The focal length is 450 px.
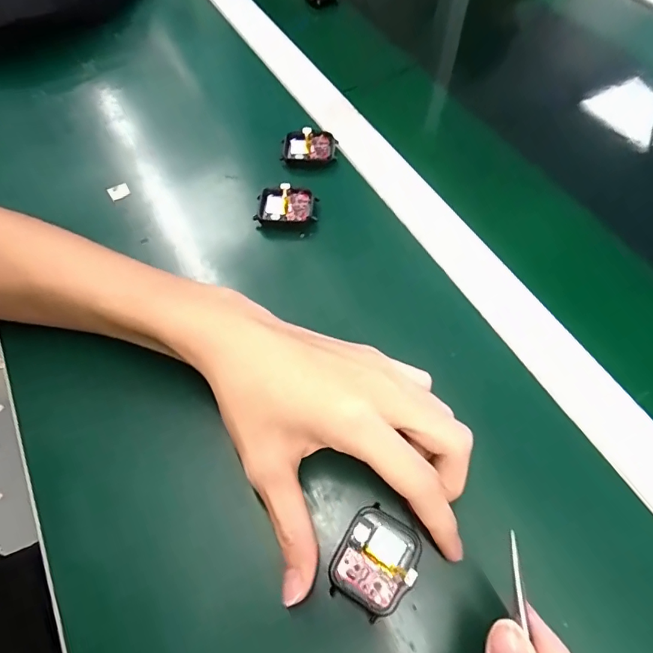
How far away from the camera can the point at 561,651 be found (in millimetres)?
171

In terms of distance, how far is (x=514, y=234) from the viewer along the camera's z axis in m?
1.308

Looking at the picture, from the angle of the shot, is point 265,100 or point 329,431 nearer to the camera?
point 329,431

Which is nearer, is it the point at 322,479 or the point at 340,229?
the point at 322,479

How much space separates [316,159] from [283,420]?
0.794 feet

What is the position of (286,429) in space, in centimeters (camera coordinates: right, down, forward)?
(-2.0, 5.2, 22.7)

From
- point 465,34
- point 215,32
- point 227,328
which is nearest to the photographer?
point 227,328

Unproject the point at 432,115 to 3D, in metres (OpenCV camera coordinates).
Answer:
(0.219, -0.437, 0.936)

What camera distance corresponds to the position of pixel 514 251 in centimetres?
132.6

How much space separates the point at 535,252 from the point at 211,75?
1.076m

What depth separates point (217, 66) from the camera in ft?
2.002

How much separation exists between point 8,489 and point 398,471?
110.5cm

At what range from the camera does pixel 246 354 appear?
0.245 meters

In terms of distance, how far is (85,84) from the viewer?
0.463 meters

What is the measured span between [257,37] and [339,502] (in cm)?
68.2

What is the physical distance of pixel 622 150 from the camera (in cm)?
120.4

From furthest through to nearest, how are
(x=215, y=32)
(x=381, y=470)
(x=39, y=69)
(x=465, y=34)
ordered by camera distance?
(x=465, y=34) > (x=215, y=32) > (x=39, y=69) > (x=381, y=470)

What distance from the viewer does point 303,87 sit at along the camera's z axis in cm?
80.2

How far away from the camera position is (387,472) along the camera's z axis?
0.702 ft

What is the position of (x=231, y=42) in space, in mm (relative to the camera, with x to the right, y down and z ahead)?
(-130, -388, 618)

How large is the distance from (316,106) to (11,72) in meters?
0.509

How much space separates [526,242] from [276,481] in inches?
50.36
